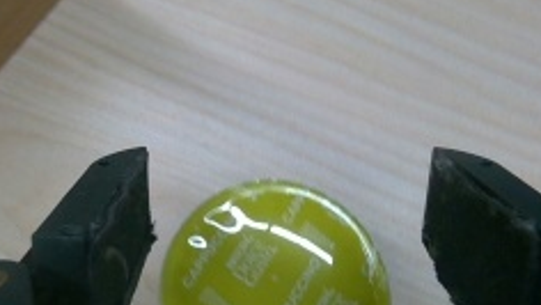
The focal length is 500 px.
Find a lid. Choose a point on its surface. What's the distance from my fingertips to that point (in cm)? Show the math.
Where the fingertips would meet: at (284, 177), depth ≈ 11.2 cm
Lid: at (273, 278), depth ≈ 11.3 cm
Forward = object depth - fingertip depth = 11.3 - 11.2 = 0.1 cm
Right of the fingertips ≈ -0.2 cm
Down from the fingertips ≈ 2.3 cm
Straight-line distance = √(forward² + right² + down²) = √(0.1² + (-0.2)² + 2.3²) = 2.3 cm
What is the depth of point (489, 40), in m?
0.194
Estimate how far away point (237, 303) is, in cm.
11.1
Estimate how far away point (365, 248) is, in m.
0.118
